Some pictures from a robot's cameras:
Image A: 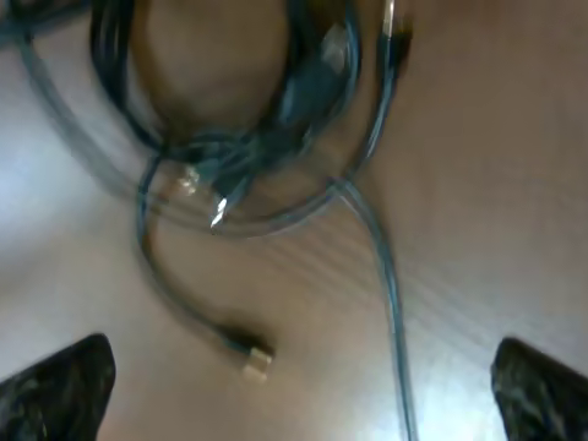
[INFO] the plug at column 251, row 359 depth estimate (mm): 250
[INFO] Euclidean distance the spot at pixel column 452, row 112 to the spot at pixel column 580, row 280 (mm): 102
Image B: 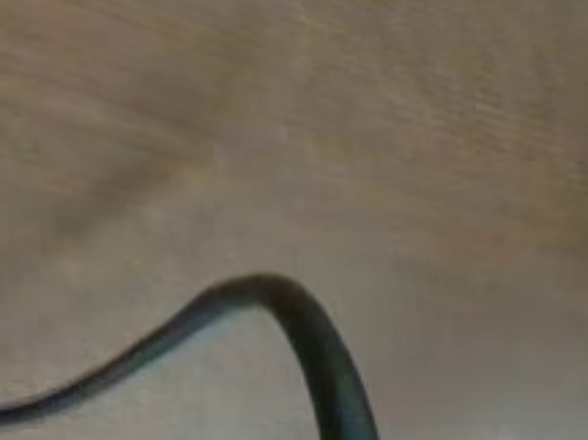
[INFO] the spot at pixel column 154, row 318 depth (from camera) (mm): 265
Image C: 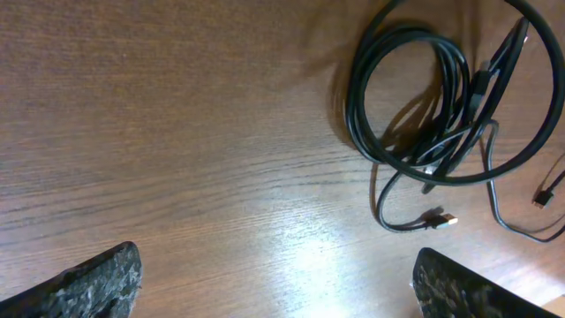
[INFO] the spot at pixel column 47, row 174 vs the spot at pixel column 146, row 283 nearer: spot at pixel column 47, row 174
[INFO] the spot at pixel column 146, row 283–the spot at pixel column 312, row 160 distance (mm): 158
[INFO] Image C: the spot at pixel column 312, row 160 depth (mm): 234
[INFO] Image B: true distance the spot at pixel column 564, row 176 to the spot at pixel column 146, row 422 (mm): 166
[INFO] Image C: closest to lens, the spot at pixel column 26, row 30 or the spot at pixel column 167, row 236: spot at pixel column 26, row 30
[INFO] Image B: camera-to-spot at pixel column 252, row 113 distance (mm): 268
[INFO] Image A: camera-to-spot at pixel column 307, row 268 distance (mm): 227
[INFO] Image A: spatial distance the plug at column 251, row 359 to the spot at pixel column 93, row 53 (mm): 207
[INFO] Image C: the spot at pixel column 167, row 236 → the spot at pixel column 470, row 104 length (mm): 277
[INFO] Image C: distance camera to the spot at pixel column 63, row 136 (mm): 160
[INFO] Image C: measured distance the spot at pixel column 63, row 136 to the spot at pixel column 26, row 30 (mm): 54
